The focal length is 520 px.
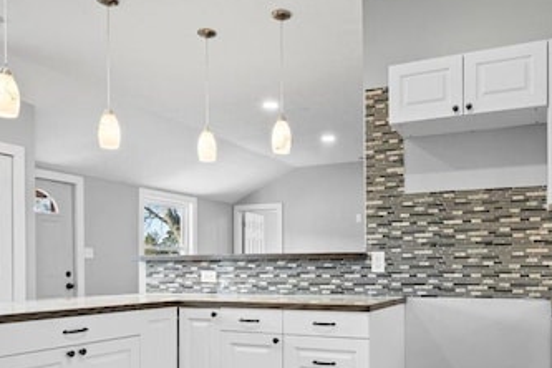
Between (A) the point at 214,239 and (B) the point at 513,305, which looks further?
(A) the point at 214,239

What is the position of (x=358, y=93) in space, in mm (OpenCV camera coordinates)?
(782, -818, 4944)

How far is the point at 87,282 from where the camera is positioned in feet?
19.9

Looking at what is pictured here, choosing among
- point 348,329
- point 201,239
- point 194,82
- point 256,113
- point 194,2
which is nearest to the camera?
point 348,329

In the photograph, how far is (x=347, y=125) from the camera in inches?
237

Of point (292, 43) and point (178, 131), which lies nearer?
point (292, 43)

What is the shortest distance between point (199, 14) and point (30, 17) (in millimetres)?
1102

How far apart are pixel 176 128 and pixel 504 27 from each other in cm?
404

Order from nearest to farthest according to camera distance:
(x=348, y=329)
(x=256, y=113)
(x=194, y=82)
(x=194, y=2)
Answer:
(x=348, y=329) → (x=194, y=2) → (x=194, y=82) → (x=256, y=113)

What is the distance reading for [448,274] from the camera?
2.82m

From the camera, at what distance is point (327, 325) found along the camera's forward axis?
97.7 inches

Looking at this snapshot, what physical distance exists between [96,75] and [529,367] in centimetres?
404

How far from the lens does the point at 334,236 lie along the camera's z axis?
7.69 meters

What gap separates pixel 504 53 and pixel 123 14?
7.65 feet

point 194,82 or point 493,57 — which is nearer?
point 493,57

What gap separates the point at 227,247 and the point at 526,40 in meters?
6.26

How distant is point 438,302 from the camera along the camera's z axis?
2814mm

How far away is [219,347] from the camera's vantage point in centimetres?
277

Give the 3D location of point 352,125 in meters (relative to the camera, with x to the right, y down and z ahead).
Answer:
(0.88, -0.65, 6.00)

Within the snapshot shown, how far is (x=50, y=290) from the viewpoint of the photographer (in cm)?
568

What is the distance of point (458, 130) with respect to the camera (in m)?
2.83

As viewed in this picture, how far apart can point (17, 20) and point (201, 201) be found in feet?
14.7

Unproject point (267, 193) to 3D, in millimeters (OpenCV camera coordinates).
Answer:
(-107, 171, 8329)
